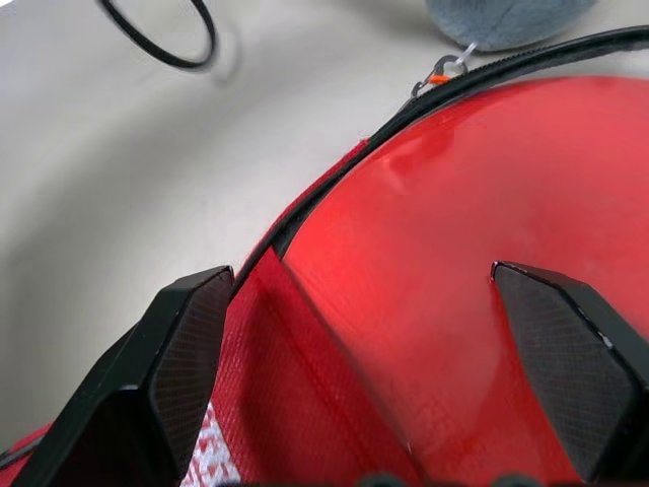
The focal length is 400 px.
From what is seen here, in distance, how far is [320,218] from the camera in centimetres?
12.4

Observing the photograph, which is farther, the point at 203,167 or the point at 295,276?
the point at 203,167

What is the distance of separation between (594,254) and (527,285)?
0.030 metres

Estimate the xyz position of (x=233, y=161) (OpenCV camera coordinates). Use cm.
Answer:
(-3.5, -3.4, 16.6)

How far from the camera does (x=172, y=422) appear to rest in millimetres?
67

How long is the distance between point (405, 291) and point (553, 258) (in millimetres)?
40

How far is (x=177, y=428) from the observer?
0.069m

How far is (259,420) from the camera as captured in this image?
99 millimetres

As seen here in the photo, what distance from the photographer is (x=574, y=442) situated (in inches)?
2.85

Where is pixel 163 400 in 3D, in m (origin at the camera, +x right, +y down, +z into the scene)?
(-0.025, 0.025, 0.064)

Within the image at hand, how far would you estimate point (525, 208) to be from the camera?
111 millimetres

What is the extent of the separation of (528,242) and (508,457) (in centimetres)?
5.4

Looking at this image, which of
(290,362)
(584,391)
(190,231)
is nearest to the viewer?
(584,391)

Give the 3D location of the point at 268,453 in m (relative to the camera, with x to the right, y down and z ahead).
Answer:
(-0.012, 0.050, 0.095)

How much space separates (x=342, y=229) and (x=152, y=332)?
68 millimetres

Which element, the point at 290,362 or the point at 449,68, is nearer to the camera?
the point at 290,362

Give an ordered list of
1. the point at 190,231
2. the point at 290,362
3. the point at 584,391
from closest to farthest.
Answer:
1. the point at 584,391
2. the point at 290,362
3. the point at 190,231

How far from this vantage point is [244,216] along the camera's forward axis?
153 mm

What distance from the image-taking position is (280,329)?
4.26 inches

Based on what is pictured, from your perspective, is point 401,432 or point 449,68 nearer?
point 401,432

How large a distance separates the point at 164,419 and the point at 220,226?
9.6 centimetres

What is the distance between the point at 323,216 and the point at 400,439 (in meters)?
0.065

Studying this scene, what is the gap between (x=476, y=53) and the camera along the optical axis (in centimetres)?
16.0
